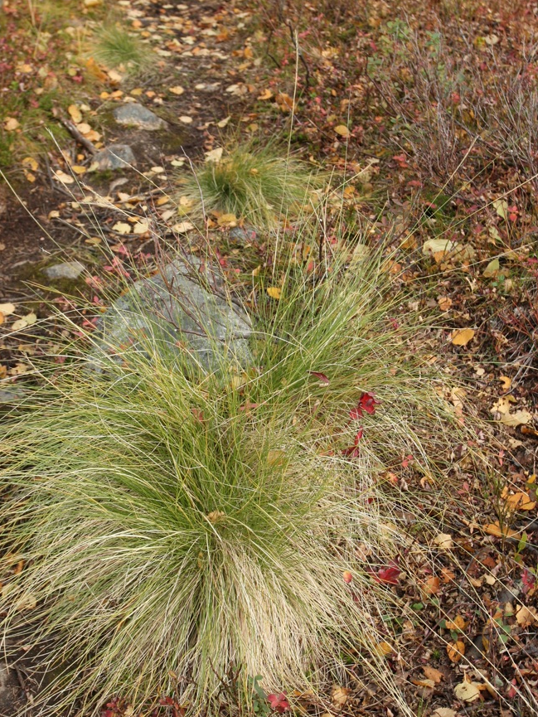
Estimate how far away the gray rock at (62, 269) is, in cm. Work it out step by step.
Edge pixels: (44, 270), (85, 270)
Physical size ≈ 21.8 cm
Size in pixels = 85 − 44 = 41 px
Focal length ≈ 750 px
Distance = focal length × physical size / size in pixels = 750 × 21.8 / 41 = 398.8 cm
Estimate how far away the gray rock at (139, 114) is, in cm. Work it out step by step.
Edge pixels: (113, 112), (166, 123)
Physical size ≈ 37.8 cm
Size in pixels = √((166 − 113)² + (123 − 112)²) = 54 px
Distance = focal length × physical size / size in pixels = 750 × 37.8 / 54 = 525.0 cm
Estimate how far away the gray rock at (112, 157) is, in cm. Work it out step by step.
Edge pixels: (89, 165), (136, 159)
Physical size ≈ 30.0 cm
Size in pixels = √((136 − 89)² + (165 − 159)²) = 47 px
Distance = focal length × physical size / size in pixels = 750 × 30.0 / 47 = 478.7 cm
